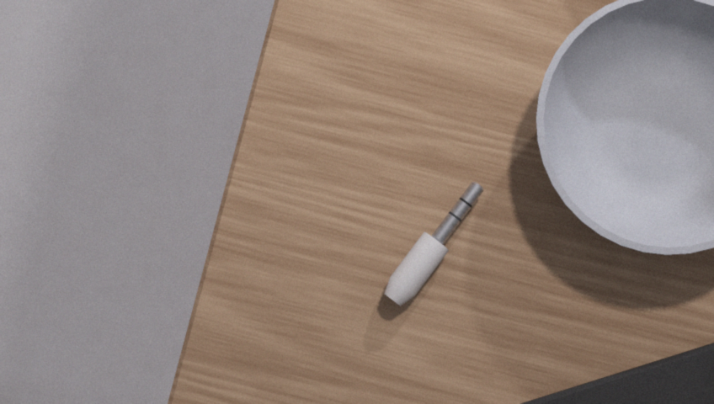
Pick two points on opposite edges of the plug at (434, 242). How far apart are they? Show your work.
Actual size ≈ 6.1 cm
Edge pixels: (392, 299), (478, 184)
Size in pixels = √((478 - 392)² + (299 - 184)²) = 144 px
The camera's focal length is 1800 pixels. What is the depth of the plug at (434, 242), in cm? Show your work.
Depth = focal length · actual size / size in pixels = 1800 · 6.1 / 144 = 76.2 cm
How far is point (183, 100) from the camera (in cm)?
156.6
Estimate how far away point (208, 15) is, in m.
1.570
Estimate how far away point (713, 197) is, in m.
0.762
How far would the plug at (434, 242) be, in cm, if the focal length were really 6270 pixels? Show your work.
Depth = focal length · actual size / size in pixels = 6270 · 6.1 / 144 = 265.6 cm
